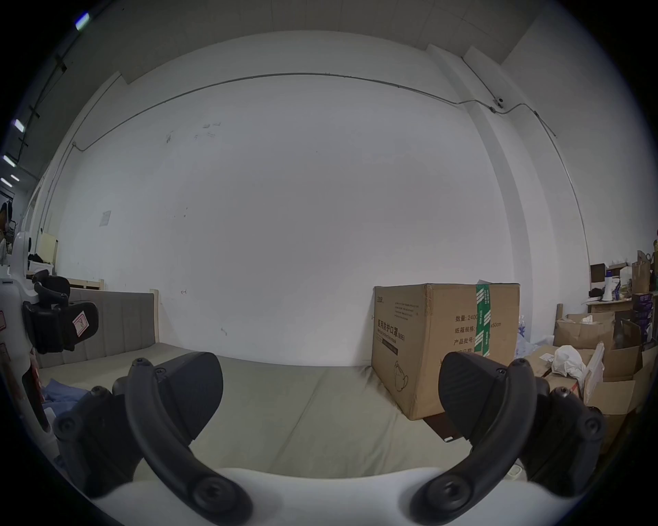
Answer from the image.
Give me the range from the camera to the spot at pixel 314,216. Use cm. I'd estimate 120.8 centimeters.
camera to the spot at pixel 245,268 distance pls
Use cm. Depth: 113.4 centimeters.
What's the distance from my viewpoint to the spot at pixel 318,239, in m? 1.189 meters, roughly.
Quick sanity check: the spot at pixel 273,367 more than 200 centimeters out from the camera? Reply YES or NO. NO
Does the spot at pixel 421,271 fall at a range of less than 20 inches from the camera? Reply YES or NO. NO
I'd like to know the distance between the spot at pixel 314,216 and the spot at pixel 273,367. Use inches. 37.4 inches
